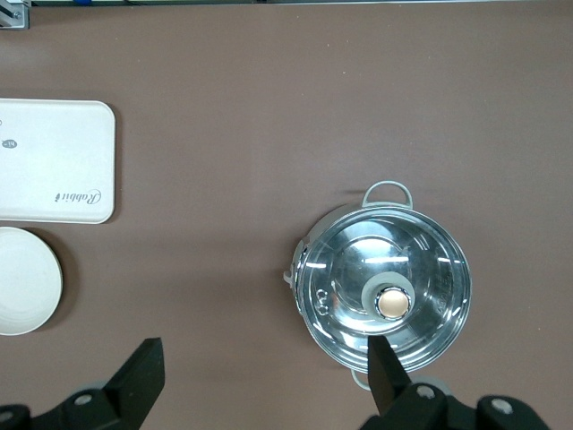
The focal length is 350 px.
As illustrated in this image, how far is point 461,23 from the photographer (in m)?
0.59

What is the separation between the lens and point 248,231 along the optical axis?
0.62 meters

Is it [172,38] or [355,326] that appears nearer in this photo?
[355,326]

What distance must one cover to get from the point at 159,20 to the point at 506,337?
2.748 ft

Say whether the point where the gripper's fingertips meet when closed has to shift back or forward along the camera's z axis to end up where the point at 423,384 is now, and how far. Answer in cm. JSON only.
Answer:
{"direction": "back", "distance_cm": 5.6}

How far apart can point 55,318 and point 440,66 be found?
84.0cm

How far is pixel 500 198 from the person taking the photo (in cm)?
60.1

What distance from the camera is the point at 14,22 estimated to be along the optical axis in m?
0.61

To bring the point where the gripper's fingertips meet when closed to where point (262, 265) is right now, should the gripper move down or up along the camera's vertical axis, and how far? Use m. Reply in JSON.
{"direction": "down", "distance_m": 0.029}

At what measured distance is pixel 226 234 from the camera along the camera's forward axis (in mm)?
627

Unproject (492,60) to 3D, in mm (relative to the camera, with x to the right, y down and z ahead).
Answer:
(351, -268, 589)

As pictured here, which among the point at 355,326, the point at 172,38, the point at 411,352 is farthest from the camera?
the point at 172,38

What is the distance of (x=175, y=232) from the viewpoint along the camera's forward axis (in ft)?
2.07

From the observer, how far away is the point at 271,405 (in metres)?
0.64

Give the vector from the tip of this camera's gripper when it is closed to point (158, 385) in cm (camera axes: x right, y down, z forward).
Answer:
(-4.4, 1.1, -2.0)

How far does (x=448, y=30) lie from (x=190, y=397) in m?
0.81

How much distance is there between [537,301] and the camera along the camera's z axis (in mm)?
608

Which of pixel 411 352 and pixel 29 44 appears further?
pixel 29 44

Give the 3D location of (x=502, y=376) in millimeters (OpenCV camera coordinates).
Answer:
(385, 289, 617)

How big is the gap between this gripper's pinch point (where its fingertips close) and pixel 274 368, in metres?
0.52

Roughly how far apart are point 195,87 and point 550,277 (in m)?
0.71

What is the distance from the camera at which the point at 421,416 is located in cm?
9.3

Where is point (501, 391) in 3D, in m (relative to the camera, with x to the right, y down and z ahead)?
(0.385, 0.315, 0.619)

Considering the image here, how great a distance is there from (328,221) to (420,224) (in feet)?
0.43

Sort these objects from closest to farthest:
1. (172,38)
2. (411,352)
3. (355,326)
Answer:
1. (411,352)
2. (355,326)
3. (172,38)

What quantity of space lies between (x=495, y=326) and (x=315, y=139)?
0.46 m
